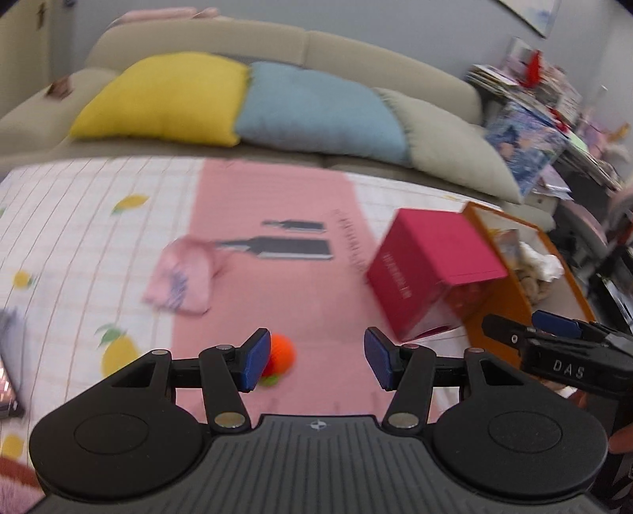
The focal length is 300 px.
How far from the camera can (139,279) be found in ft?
1.033

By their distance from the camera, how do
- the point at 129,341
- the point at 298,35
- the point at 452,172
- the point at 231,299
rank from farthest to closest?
1. the point at 298,35
2. the point at 452,172
3. the point at 231,299
4. the point at 129,341

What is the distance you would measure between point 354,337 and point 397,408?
282 mm

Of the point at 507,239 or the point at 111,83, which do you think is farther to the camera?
the point at 111,83

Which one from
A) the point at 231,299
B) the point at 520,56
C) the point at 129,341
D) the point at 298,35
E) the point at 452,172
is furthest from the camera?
the point at 520,56

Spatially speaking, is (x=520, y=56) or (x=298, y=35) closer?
(x=298, y=35)

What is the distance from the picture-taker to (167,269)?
1.027 feet

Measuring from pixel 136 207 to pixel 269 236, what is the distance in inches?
8.74

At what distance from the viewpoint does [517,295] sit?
0.971 feet

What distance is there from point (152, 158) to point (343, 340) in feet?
1.601

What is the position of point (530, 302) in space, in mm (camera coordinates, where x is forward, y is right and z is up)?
(377, 336, -60)

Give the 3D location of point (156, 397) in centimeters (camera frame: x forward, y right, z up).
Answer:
(6.3, -4.2, -3.4)

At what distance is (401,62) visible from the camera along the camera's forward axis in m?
1.088

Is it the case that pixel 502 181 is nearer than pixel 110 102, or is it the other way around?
pixel 110 102

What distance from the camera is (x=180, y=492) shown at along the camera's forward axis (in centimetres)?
3.6

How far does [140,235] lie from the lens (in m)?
0.361

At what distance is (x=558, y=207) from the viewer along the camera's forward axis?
4.008 ft

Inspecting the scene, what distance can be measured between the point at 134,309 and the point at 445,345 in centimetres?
39.3

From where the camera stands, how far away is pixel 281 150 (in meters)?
0.616

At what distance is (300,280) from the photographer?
379 mm

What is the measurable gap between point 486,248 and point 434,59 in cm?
143.8

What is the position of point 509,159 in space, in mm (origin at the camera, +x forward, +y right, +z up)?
(851, 687, 379)

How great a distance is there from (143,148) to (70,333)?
0.439 m
